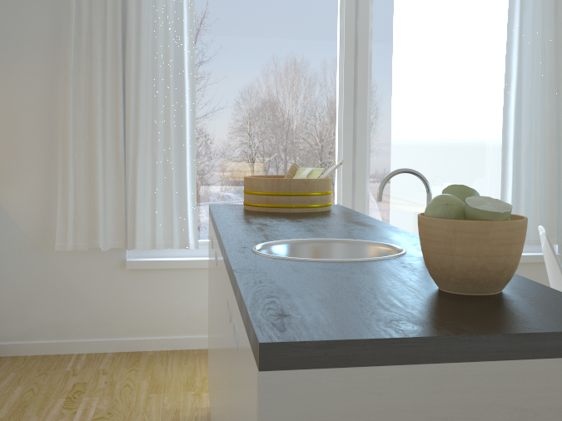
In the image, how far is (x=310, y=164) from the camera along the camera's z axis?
456cm

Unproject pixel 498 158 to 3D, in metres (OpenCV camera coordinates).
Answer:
(1.41, -0.34, 4.71)

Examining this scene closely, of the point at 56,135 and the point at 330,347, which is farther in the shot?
the point at 56,135

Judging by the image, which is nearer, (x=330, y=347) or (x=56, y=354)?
(x=330, y=347)

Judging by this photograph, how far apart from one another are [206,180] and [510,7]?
2.18m

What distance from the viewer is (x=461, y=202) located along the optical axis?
53.1 inches

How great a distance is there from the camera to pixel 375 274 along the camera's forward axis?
1.55 meters

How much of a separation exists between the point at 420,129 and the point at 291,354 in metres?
3.78

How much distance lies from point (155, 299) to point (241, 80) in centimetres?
140

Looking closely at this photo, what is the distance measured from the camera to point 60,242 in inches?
167

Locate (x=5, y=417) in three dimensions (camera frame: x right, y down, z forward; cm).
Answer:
(-122, 91, 338)

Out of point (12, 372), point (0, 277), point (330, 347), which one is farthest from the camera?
point (0, 277)

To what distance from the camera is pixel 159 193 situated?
4.25 metres

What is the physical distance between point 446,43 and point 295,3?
3.25 ft

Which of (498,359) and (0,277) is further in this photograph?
(0,277)

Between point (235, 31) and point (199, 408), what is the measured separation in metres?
2.22

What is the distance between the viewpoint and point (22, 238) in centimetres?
430

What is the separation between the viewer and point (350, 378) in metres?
1.03

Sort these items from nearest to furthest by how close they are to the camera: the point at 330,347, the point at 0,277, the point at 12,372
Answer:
the point at 330,347
the point at 12,372
the point at 0,277

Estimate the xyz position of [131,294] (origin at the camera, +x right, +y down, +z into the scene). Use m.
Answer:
(-0.87, 0.49, 4.40)

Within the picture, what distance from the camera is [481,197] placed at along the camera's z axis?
1.34m

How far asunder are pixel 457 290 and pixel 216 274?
124cm

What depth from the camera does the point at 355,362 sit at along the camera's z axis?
3.38 feet
